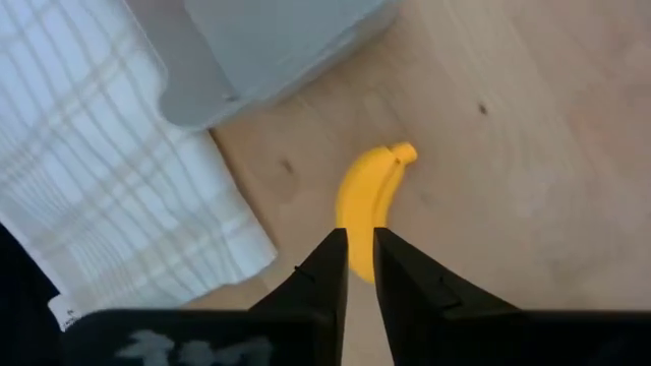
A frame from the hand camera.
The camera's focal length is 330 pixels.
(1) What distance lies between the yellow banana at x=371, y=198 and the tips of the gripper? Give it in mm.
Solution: 80
